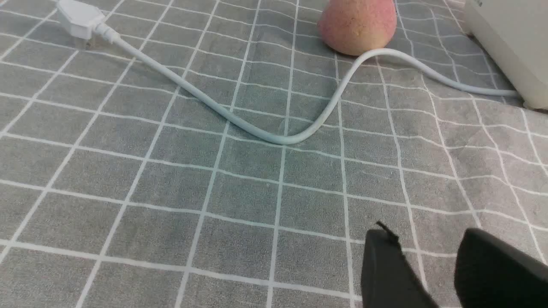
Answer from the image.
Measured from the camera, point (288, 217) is 25 cm away.
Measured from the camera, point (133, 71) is 32 cm away.
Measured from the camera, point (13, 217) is 21 cm away.
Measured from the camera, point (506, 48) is 43 cm away.
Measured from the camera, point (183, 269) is 21 cm away.
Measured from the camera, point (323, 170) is 28 cm away.
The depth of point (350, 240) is 24 cm.
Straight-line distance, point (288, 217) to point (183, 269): 7 cm.
